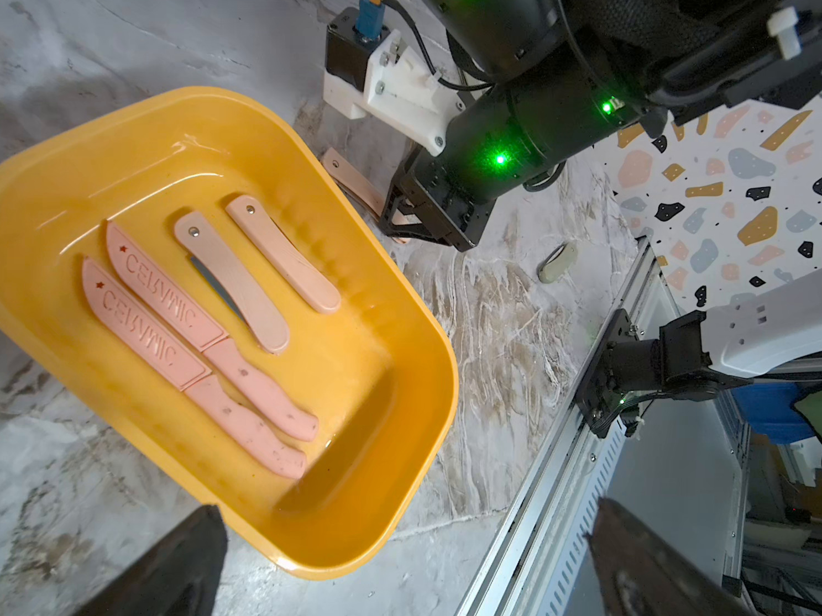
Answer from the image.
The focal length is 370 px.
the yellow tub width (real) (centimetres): 16.1
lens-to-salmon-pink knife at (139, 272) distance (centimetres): 21.3
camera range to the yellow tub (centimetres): 22.5
